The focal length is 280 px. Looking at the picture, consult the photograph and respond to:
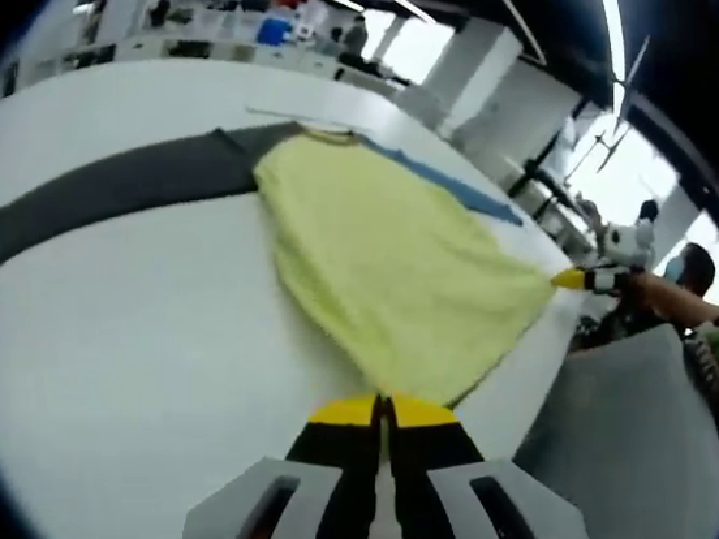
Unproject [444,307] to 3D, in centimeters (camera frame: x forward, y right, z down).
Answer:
(22.7, 7.3, 3.3)

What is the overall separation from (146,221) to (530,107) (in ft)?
17.709

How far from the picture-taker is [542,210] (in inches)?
69.54

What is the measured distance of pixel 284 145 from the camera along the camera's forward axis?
1.102ft

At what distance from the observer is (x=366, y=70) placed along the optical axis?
92.75 inches

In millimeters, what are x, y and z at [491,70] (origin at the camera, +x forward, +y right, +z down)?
(3199, 2018, -3211)

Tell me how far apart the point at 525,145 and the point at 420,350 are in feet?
16.555

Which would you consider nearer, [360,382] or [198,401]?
[198,401]

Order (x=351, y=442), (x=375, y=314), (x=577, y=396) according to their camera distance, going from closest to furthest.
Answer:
(x=351, y=442), (x=375, y=314), (x=577, y=396)

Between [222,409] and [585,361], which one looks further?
[585,361]

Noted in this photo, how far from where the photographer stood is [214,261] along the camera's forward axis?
0.179 m

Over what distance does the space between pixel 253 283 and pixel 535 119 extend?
5.259 m

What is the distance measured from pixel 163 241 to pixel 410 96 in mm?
2815

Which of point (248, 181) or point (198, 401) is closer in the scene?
point (198, 401)

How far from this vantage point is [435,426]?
0.264 ft

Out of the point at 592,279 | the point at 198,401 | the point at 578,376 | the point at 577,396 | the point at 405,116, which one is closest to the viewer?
the point at 198,401

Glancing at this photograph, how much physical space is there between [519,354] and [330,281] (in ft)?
0.703

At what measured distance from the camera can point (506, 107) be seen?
3.833 meters

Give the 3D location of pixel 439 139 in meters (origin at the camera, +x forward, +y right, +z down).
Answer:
(0.891, 0.280, -0.470)

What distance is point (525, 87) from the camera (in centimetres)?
350.7

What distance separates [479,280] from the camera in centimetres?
28.6

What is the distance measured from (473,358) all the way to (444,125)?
4.356 m

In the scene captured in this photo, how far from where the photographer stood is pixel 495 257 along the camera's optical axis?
12.92 inches
